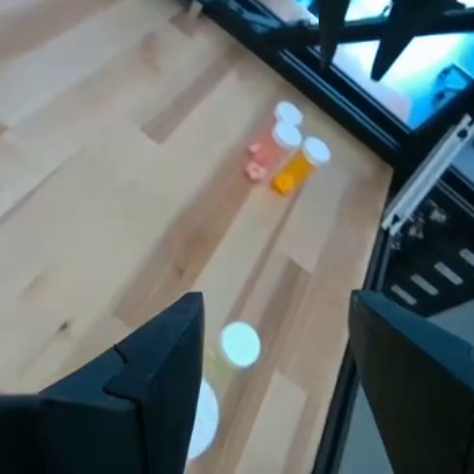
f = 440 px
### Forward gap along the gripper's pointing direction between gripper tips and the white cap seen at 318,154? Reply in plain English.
Depth-wise, along the approach, the white cap seen at 318,154 lies in front of the fingers by 29.0cm.

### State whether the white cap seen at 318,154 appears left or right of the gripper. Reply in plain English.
To center on the white cap seen at 318,154, the arm must translate right.

